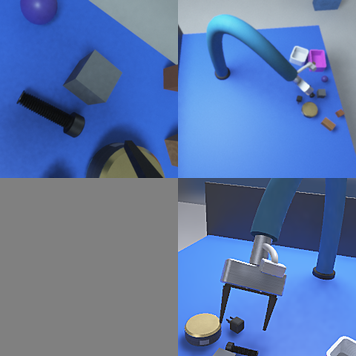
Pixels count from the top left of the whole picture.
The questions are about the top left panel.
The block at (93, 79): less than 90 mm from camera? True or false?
False.
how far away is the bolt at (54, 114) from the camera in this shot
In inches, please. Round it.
7
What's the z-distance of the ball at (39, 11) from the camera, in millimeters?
174
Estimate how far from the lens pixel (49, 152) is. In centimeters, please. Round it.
19
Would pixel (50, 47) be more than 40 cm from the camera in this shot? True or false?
False.
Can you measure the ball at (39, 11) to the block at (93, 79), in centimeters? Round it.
9
